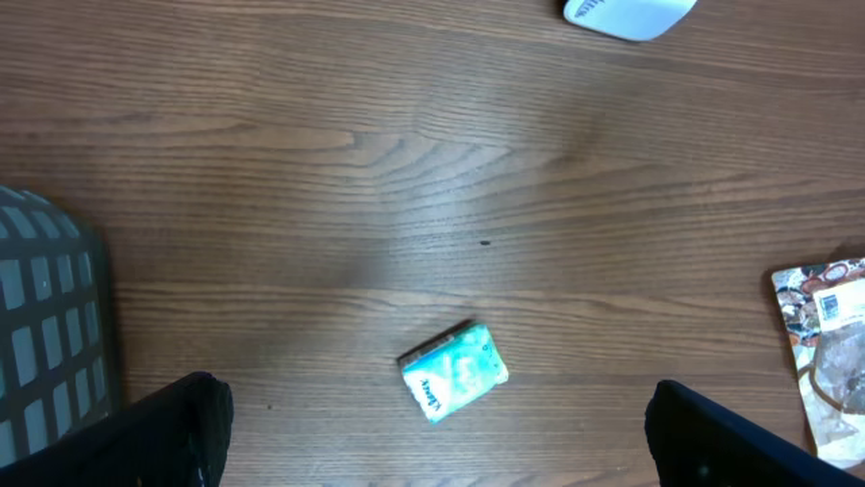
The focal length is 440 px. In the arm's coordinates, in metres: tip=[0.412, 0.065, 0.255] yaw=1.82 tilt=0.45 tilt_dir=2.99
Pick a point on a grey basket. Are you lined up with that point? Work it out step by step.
Grey basket: at (41, 326)
Spot straight below the gripper: (372, 273)
Offset right in the picture ≈ -0.173 m
Offset up in the picture ≈ -0.015 m
Picture right, in the arm's axes = (cos(yaw), sin(yaw)) = (cos(1.82), sin(1.82)) = (-0.247, 0.969)
Picture up, in the arm's axes = (-sin(yaw), cos(yaw)) = (-0.969, -0.247)
Move = offset right * picture right + offset up * picture up = -0.173 * (-0.247, 0.969) + (-0.015) * (-0.969, -0.247) = (0.057, -0.164) m
New position = tip + move = (0.412, 0.065) + (0.057, -0.164) = (0.469, -0.099) m
Length of the move = sqrt(0.057^2 + (-0.164)^2) = 0.174 m
Lined up (within 0.02 m)? 0.174 >= 0.02, so no
